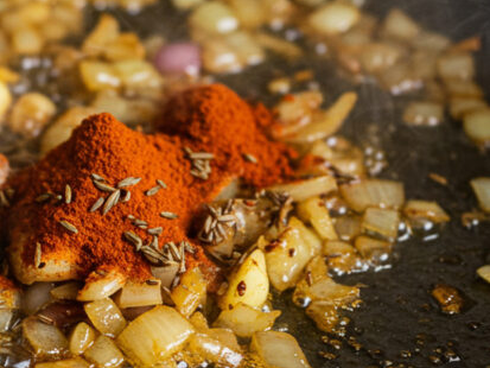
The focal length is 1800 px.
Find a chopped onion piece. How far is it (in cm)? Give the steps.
Location: (154, 336)
Edge pixels: (122, 350), (188, 322)
Size in the image = sqrt((188 - 122)^2 + (350 - 322)^2) = 72 px
Actual size ≈ 1.9 cm
Distance from the camera = focal length * actual size / size in the image = 1800 * 1.9 / 72 = 47.5 cm
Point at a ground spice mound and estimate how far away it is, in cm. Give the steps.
Location: (101, 204)
Edge pixels: (11, 241), (186, 169)
Size in the image = sqrt((186 - 11)^2 + (241 - 169)^2) = 189 px
Actual size ≈ 5.1 cm
Distance from the camera = focal length * actual size / size in the image = 1800 * 5.1 / 189 = 48.6 cm
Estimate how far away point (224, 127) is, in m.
0.514
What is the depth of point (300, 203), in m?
0.512
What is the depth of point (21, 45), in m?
0.578
